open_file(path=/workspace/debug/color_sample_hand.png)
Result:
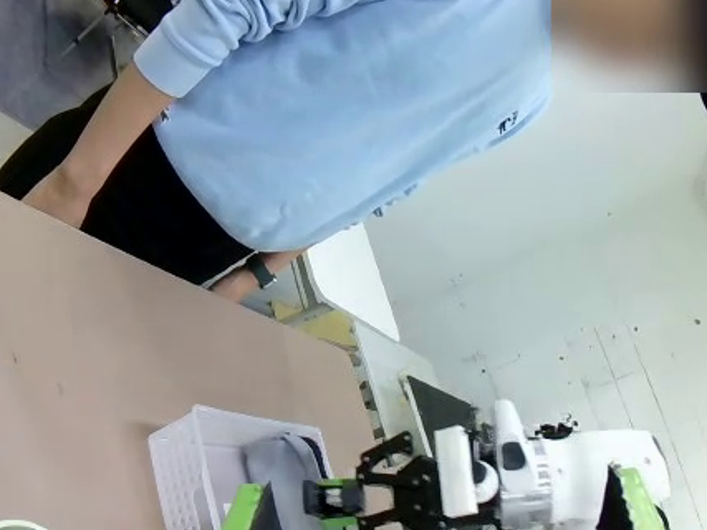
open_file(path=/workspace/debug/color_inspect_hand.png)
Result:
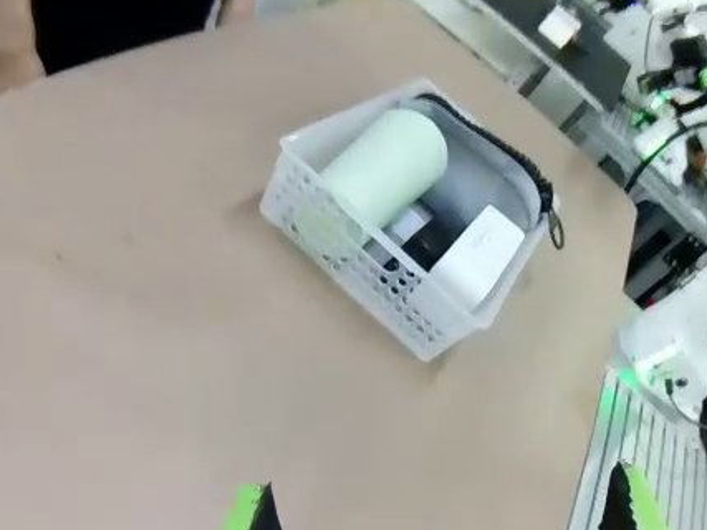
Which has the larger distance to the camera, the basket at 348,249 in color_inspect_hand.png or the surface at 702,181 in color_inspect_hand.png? the surface at 702,181 in color_inspect_hand.png
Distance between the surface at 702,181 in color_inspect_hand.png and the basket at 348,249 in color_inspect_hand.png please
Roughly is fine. about 197 cm
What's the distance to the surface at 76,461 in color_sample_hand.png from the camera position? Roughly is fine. about 48 cm
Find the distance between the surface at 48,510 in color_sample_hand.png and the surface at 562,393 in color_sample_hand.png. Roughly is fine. about 295 cm
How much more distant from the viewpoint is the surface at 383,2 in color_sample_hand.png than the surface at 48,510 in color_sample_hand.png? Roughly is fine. about 20 cm
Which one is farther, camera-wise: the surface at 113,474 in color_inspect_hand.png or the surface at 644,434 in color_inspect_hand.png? the surface at 644,434 in color_inspect_hand.png
